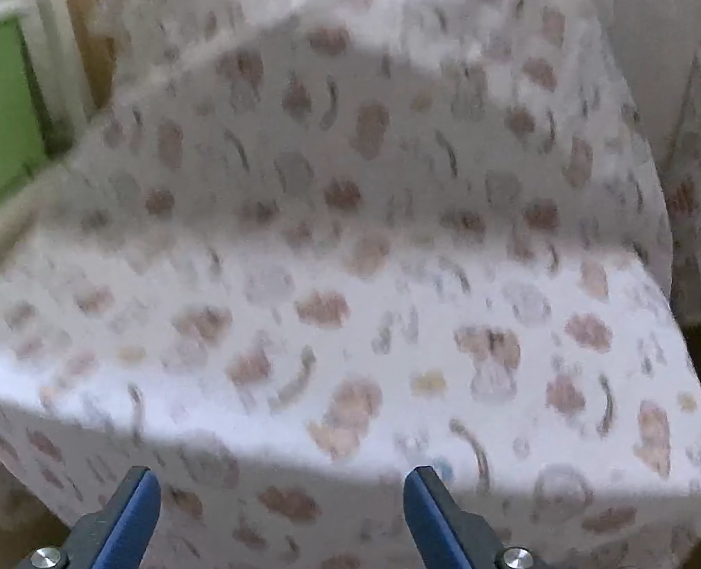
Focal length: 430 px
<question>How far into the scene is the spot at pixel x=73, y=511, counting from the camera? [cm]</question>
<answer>~25.6 cm</answer>
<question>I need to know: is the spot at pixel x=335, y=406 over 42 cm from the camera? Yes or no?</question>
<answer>no</answer>
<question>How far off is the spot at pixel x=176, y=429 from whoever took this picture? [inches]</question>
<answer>~7.3 in</answer>
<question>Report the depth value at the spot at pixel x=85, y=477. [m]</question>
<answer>~0.216 m</answer>
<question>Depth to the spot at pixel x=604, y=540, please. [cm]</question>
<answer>~17.0 cm</answer>
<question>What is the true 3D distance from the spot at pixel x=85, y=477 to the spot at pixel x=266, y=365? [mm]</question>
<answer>~149 mm</answer>
